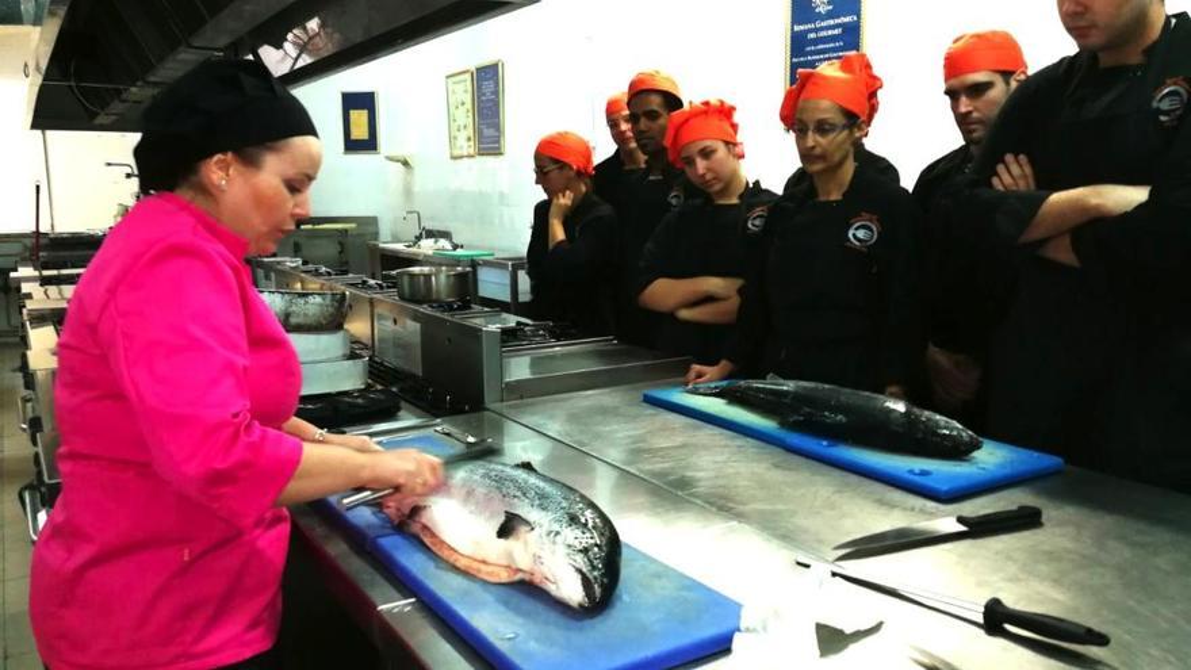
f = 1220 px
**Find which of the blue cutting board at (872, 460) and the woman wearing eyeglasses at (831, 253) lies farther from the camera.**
woman wearing eyeglasses

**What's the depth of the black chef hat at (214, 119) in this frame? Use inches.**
67.7

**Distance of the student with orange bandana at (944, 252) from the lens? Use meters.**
2.709

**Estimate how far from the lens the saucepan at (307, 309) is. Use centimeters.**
273.7

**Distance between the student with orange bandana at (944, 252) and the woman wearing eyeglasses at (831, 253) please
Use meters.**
0.247

